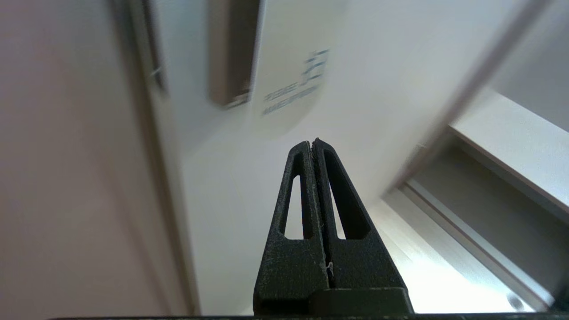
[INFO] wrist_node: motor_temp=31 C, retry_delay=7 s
camera to the point located at (x=291, y=94) distance pls
In centimeters, please. A rough figure will do. Answer: Roughly 34 centimetres
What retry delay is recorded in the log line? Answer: The recorded retry delay is 7 s.
need distance pixel (x=506, y=206) to pixel (x=423, y=101)
In centimeters, please. A rough figure will do. Answer: Roughly 90 centimetres
What's the as-the-crow-flies distance from the point located at (x=291, y=94) to pixel (x=546, y=149) (centimeters)? A rough figure will do. Answer: Roughly 119 centimetres
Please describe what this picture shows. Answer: A black two-fingered gripper points toward a blurry, pale surface bearing a rectangular recess and faint grey markings, with a grey, shelf-like area to the right.
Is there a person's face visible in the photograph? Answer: No, there is not.
Distance of pixel (x=54, y=93) from the lens (centimeters)? A rough figure will do. Answer: Roughly 23 centimetres
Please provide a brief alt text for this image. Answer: Black gripper fingers in front of a blurred, pale surface.
